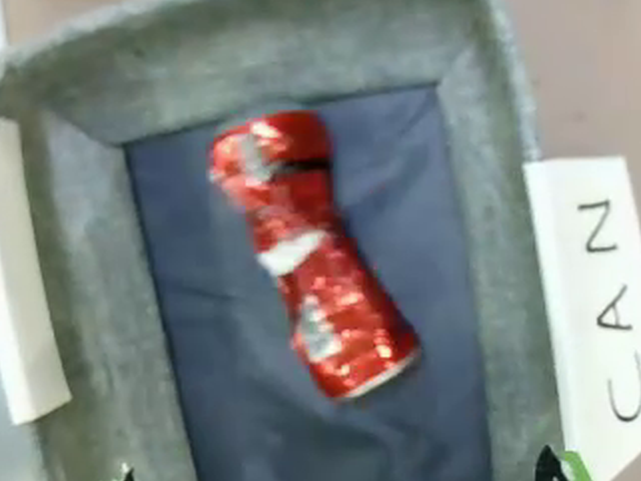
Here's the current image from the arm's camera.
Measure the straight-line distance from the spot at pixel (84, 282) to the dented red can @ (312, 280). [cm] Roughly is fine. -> 11 centimeters
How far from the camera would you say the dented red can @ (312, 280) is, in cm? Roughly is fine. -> 34 centimeters
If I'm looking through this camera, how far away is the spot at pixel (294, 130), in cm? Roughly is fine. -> 33 centimeters
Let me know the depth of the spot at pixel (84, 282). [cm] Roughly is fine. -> 34 centimeters
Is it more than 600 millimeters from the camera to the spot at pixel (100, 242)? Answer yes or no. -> no
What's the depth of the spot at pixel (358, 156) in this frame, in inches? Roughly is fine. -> 14 inches
